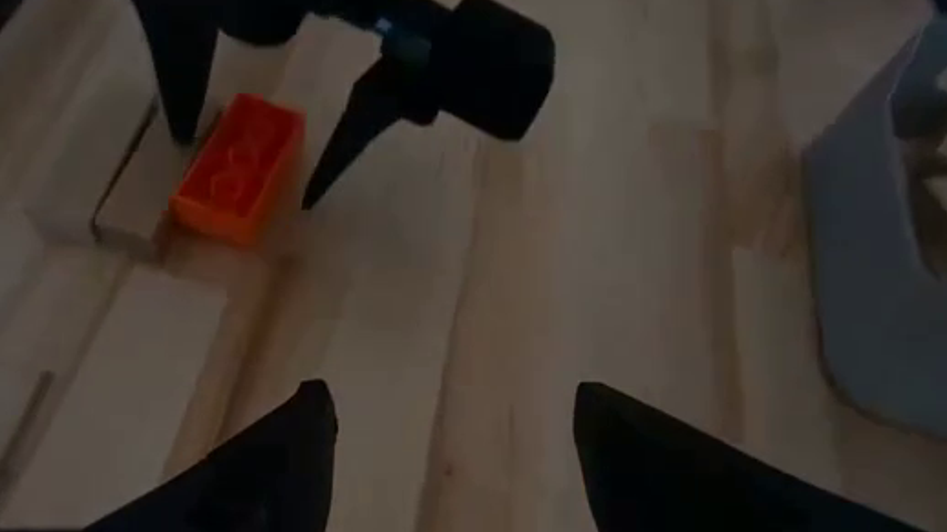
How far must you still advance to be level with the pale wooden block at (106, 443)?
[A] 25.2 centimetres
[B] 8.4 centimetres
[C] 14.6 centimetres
B
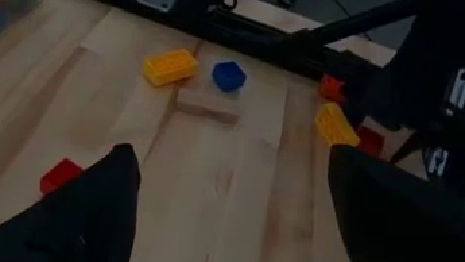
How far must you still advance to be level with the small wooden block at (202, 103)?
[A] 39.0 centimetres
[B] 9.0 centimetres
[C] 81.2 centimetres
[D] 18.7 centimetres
A
